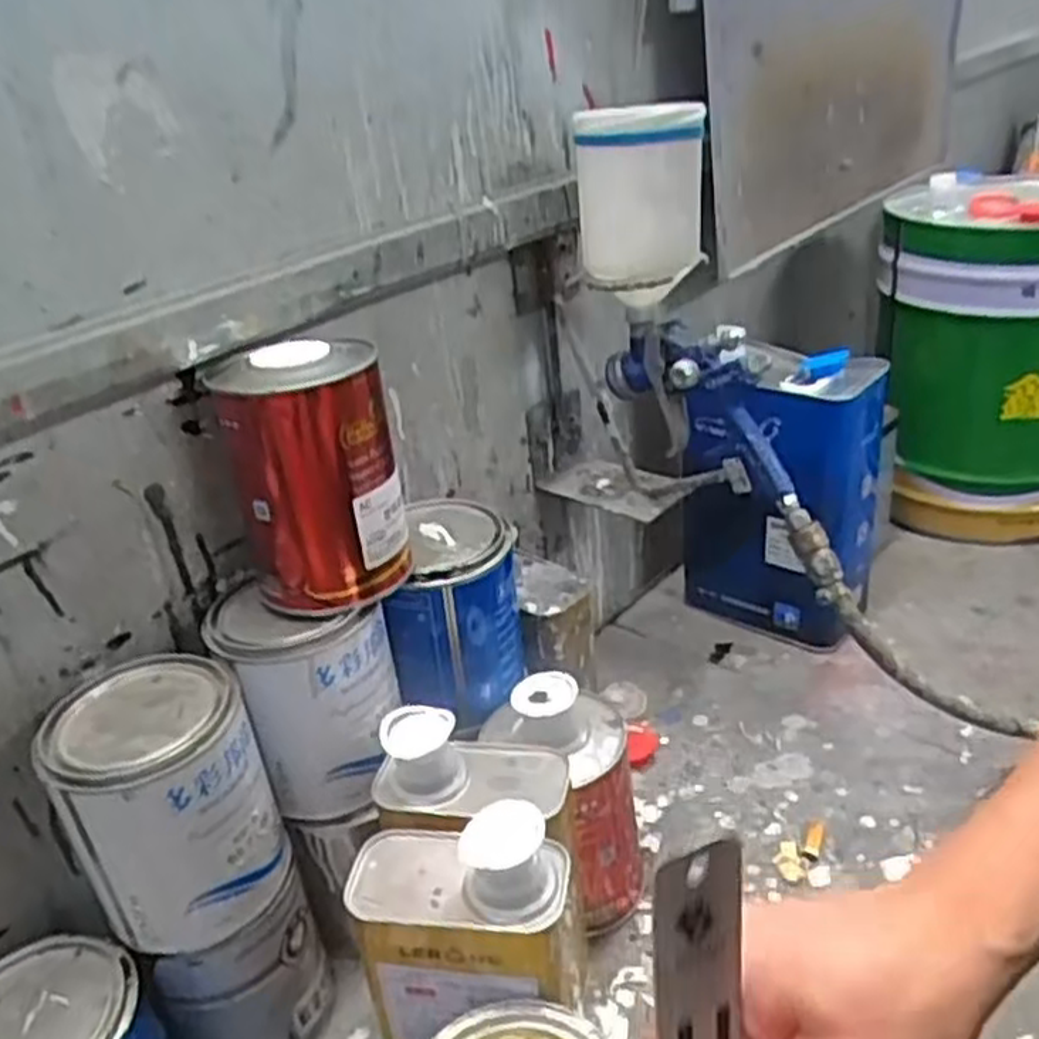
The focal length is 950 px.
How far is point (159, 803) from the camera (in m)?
0.503
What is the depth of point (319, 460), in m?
0.537
